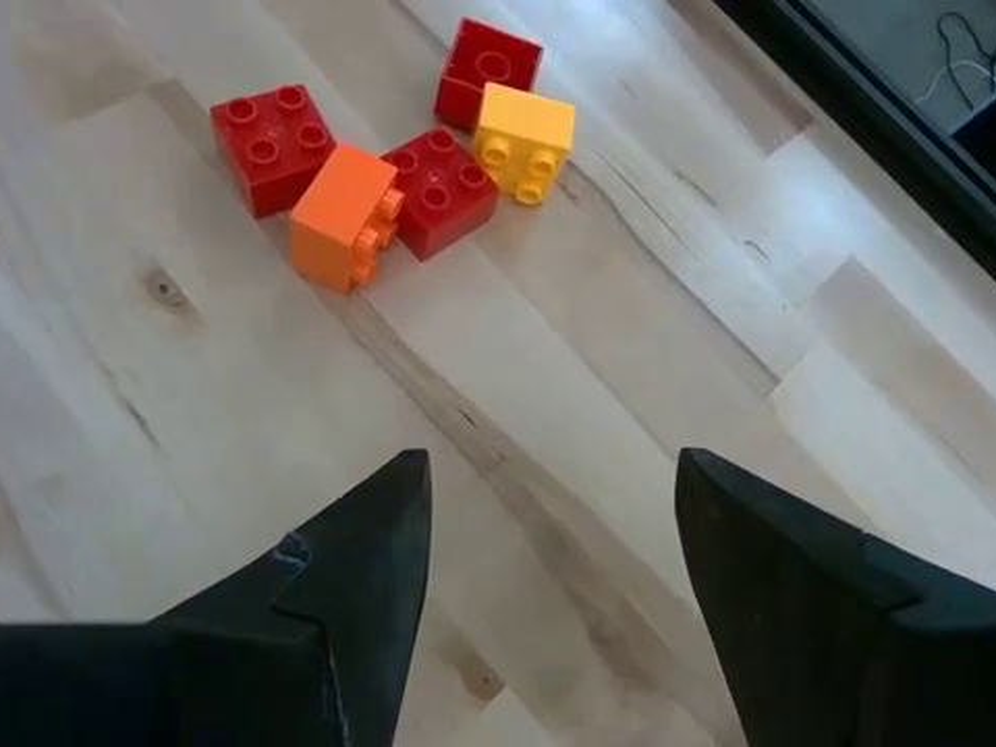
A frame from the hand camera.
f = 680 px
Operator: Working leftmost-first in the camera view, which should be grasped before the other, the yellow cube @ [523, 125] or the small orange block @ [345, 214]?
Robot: the small orange block
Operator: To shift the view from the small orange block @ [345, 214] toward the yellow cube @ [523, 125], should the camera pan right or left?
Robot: right
